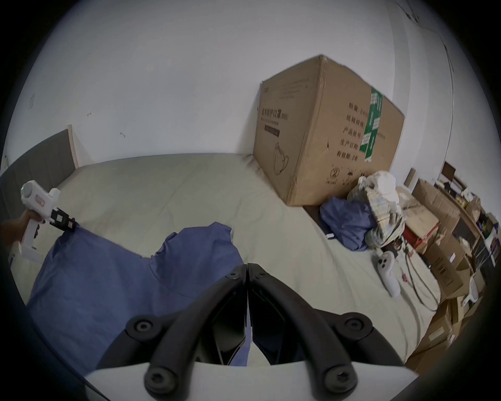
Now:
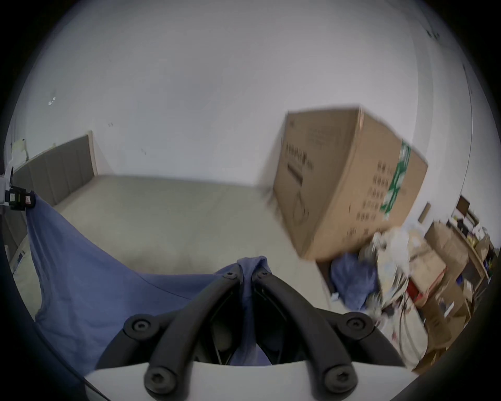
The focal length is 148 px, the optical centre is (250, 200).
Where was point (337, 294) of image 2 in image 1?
[332, 235]
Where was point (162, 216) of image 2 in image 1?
[144, 184]
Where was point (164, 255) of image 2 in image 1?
[147, 215]
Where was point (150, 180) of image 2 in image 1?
[131, 161]
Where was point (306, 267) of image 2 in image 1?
[294, 213]
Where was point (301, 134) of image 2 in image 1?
[274, 94]
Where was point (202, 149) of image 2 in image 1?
[180, 123]
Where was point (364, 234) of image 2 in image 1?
[349, 177]
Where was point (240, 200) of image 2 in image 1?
[221, 164]
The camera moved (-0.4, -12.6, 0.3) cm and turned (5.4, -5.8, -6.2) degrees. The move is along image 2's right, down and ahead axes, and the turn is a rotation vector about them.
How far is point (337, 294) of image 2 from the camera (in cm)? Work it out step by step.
Same point in image 1: (332, 235)
Lens distortion: too large to triangulate
Depth: about 35.5 cm
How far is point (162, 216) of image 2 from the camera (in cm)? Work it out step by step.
Same point in image 1: (144, 184)
Lens distortion: too large to triangulate
Depth: about 56.2 cm
